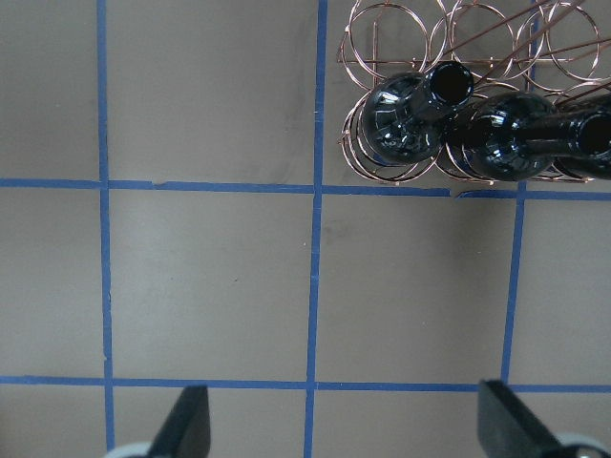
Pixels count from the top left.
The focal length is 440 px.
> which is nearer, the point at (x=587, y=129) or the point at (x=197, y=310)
The point at (x=587, y=129) is nearer the lens.
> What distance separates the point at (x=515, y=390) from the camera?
About 54.5 centimetres from the camera.
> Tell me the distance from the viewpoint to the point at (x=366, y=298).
Roughly 52.7 centimetres from the viewpoint.
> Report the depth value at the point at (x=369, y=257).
Its depth is about 52.0 centimetres.
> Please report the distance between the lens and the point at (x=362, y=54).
Around 49.2 centimetres.
